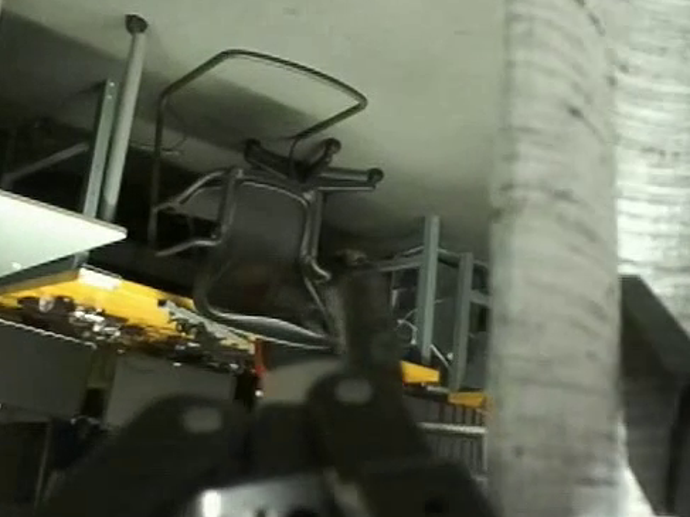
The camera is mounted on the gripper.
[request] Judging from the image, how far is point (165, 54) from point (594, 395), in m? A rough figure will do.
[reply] Approximately 3.3 m.
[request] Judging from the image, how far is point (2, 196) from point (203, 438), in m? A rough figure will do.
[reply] Approximately 2.9 m.
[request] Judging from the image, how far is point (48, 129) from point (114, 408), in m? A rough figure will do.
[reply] Approximately 1.1 m.
